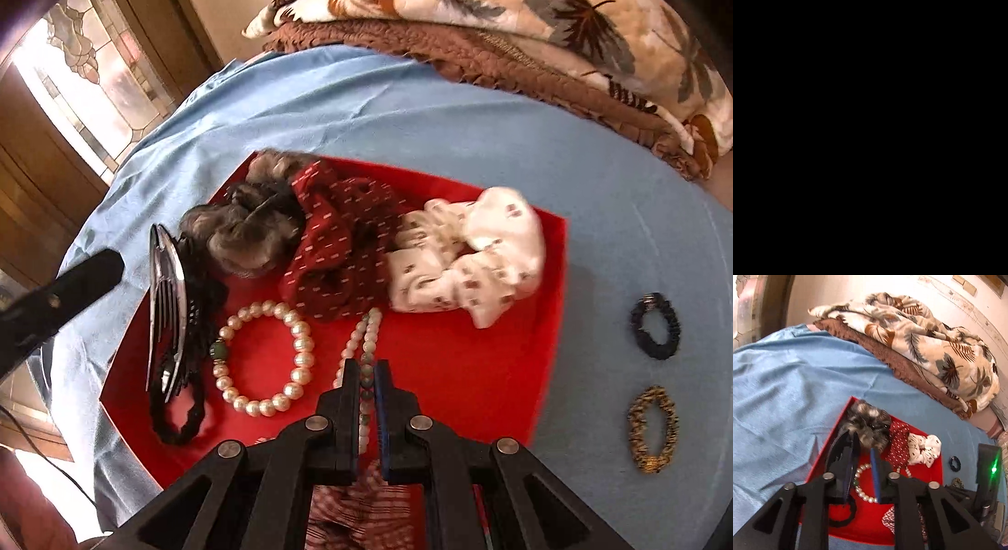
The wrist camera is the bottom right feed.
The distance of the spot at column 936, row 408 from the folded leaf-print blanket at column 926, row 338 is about 27.5 centimetres.
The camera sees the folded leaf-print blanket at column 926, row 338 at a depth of 41.4 centimetres.
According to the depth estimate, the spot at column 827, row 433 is 21.9 centimetres from the camera.
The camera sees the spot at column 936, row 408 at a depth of 45.7 centimetres.
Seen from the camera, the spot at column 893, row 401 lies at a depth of 36.1 centimetres.
